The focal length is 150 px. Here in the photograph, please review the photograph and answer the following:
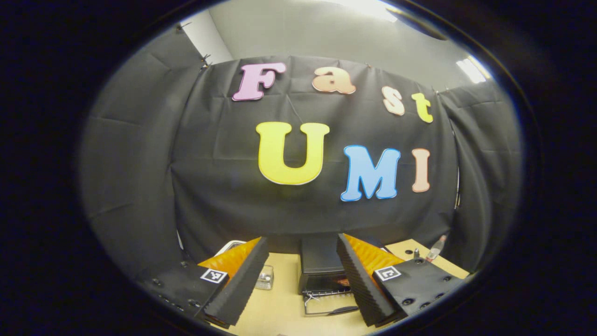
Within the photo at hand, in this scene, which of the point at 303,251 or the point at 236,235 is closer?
the point at 303,251

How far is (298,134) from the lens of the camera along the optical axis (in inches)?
27.34

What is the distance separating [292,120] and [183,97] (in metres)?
0.738

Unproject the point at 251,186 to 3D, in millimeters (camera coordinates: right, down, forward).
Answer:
(-222, 82, 667)

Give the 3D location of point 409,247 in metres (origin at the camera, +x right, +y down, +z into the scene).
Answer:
(0.671, 0.529, 0.602)

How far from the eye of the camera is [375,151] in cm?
71.4

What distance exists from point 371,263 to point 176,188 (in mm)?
929

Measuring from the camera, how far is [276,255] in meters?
0.682

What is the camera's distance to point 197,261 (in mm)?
703

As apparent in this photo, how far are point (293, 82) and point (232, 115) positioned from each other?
0.384m

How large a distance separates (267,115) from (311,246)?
2.286 ft

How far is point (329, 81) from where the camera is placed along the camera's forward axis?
69.6 cm

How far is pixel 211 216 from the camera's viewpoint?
0.664m

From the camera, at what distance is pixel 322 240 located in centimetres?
55.5

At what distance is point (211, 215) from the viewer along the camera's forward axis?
66.2 cm

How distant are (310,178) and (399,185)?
1.749 ft

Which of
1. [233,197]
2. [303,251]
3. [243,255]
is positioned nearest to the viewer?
[243,255]

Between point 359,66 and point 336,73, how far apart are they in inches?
8.79

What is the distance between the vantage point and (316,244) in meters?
0.520

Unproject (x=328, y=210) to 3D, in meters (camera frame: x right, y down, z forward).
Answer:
(0.143, 0.221, 0.696)

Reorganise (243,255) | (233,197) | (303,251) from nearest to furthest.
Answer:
(243,255) → (303,251) → (233,197)

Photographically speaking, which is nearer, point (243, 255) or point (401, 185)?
point (243, 255)

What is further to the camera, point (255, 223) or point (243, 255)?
point (255, 223)
